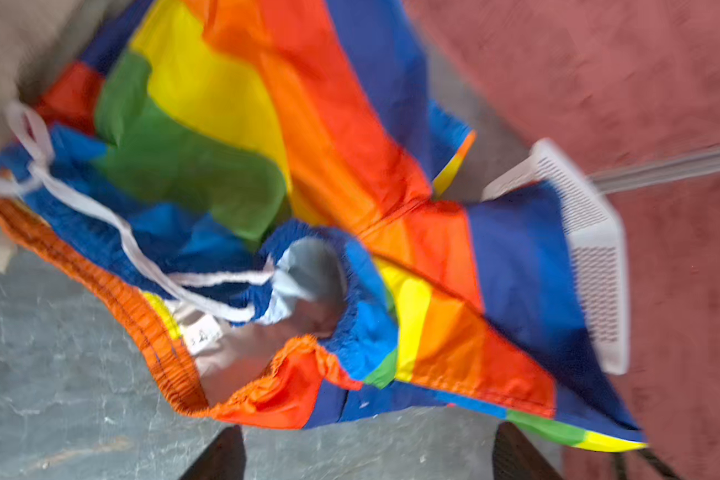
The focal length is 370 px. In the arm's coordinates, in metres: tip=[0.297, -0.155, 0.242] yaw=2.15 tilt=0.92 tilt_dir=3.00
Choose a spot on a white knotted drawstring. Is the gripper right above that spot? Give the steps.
White knotted drawstring: at (20, 116)
Where the gripper would land: (152, 356)
Gap right in the picture: about -0.083 m
Gap up in the picture: about 0.127 m
Picture right, in the arm's axes = (cos(yaw), sin(yaw)) = (cos(2.15), sin(2.15)) = (-0.547, 0.837)
Picture up, in the arm's axes = (-sin(yaw), cos(yaw)) = (-0.837, -0.547)
Move = gap right * picture right + gap up * picture up = -0.083 * (-0.547, 0.837) + 0.127 * (-0.837, -0.547) = (-0.061, -0.139) m
Goal = tip + move = (0.297, -0.155) + (-0.061, -0.139) = (0.236, -0.294) m
Distance to move = sqrt((-0.061)^2 + (-0.139)^2) = 0.152 m
Lined up (within 0.02 m)? 0.152 >= 0.02, so no
